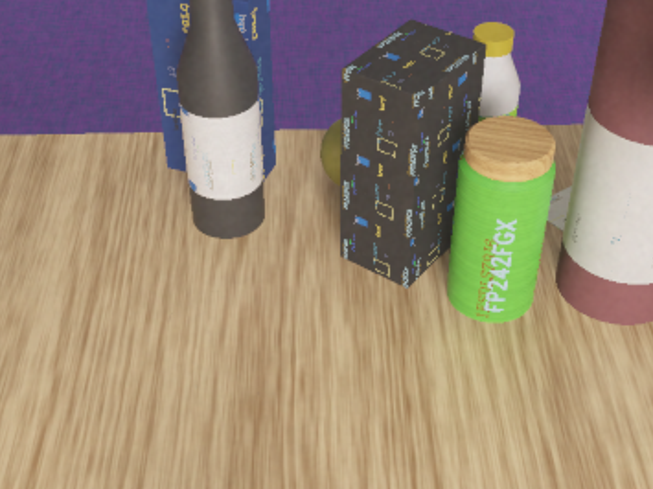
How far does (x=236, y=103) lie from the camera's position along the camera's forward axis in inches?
30.01

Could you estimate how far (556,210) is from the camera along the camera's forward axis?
2.836 ft

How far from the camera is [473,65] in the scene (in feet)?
2.40

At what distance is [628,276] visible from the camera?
2.412 feet

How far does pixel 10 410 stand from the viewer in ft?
2.31

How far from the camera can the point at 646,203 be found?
0.69 metres

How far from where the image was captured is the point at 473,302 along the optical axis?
2.464ft

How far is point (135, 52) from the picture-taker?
2261mm
